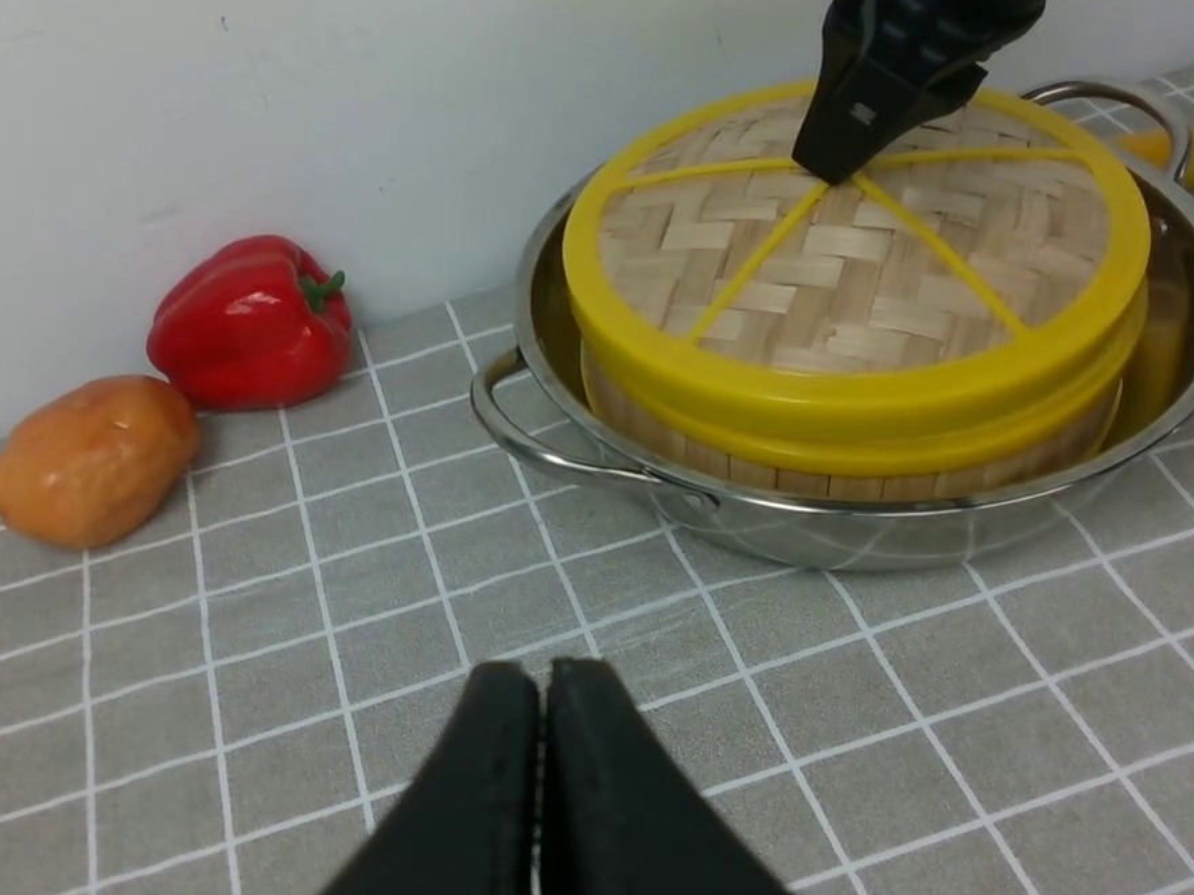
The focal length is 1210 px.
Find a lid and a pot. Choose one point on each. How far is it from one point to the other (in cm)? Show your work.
Lid: at (876, 304), depth ≈ 42.5 cm
Pot: at (823, 533), depth ≈ 42.0 cm
Offset in the image plane ≈ 8.2 cm
Depth offset = 42.5 - 42.0 = 0.5 cm
Total distance = √(offset in the image plane² + depth offset²) = √(8.2² + 0.5²) = 8.2 cm
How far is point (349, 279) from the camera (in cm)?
60.3
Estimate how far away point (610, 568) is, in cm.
47.6
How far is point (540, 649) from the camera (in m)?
0.45
